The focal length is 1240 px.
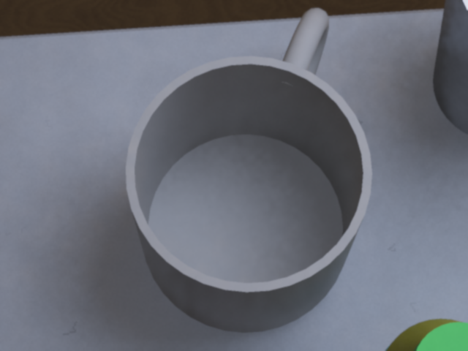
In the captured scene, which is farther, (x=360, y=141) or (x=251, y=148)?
(x=251, y=148)

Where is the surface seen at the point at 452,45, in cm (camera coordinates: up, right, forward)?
(4.7, 7.9, 45.1)

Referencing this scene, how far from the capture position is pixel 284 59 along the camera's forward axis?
0.449m

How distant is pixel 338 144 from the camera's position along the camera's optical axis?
46.0cm

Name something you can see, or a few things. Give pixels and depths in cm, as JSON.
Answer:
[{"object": "mug", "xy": [249, 186], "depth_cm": 50.4}]

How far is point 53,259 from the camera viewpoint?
0.499m

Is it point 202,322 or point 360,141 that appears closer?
point 360,141

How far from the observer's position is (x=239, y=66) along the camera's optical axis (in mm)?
437

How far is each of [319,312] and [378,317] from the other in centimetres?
2.3

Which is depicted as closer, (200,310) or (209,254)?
(200,310)

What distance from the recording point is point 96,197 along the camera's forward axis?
19.93 inches

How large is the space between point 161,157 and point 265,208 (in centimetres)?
4.9

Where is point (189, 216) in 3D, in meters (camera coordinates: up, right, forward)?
(-0.016, -0.018, 0.500)

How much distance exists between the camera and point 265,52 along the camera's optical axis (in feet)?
1.722

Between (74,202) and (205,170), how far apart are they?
0.055 m

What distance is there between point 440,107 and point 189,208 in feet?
0.370

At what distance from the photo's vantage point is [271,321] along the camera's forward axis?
47.3cm

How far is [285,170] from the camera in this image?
50.6 cm
